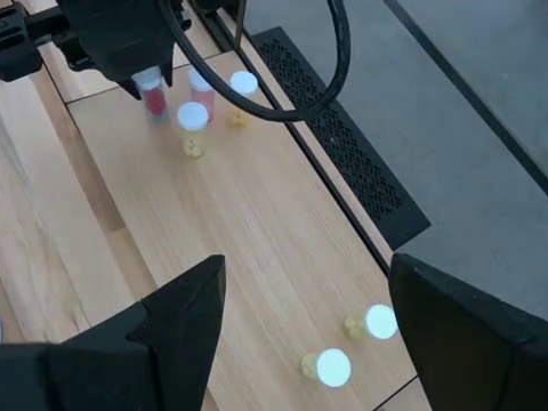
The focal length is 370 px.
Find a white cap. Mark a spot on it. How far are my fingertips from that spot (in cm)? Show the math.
Where the fingertips would meet: pixel (313, 270), depth: about 10.9 cm
White cap: pixel (193, 115), depth: about 32.9 cm
Ahead = object depth - fingertip depth = 32.9 - 10.9 = 22.0 cm
Right of the fingertips: about -8.5 cm
Down from the fingertips: about -10.0 cm
Distance = sqrt(ahead^2 + right^2 + down^2) = sqrt(22.0^2 + (-8.5)^2 + (-10.0)^2) = 25.6 cm
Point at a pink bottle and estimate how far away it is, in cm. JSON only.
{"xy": [200, 93], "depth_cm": 35.2}
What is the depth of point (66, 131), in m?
0.42
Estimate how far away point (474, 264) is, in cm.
137.4
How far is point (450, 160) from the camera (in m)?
1.54
